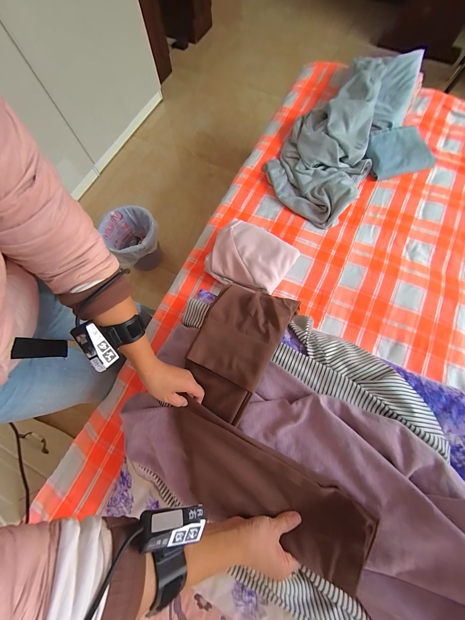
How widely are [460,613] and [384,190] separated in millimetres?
1008

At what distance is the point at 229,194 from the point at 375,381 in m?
0.78

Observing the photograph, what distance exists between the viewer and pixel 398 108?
2.742ft

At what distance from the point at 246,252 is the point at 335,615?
0.68 meters

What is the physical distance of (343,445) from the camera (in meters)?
0.35

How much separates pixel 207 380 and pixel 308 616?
0.35 m

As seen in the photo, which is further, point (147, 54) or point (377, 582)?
point (147, 54)

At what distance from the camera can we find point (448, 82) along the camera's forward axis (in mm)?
1537

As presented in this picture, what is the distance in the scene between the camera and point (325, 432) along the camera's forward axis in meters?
0.36

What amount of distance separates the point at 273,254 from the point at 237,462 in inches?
19.89

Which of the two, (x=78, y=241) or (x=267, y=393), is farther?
(x=267, y=393)

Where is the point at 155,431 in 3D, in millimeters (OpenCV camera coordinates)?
(-146, 229, 429)

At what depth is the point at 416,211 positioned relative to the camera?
0.79m

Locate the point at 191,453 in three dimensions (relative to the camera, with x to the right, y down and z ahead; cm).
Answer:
(-7.1, 24.7, 39.1)

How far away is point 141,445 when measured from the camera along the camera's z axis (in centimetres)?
43.9

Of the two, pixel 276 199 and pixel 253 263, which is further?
pixel 276 199

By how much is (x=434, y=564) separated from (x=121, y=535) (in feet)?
1.27

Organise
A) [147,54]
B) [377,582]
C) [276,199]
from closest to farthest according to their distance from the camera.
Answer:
[377,582], [276,199], [147,54]

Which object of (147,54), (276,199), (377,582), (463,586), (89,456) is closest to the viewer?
(463,586)

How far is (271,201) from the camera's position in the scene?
0.83m

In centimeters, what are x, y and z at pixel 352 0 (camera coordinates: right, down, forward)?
(78.8, -204.0, 149.5)

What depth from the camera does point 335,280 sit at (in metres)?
0.70

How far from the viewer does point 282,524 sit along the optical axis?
1.076 ft
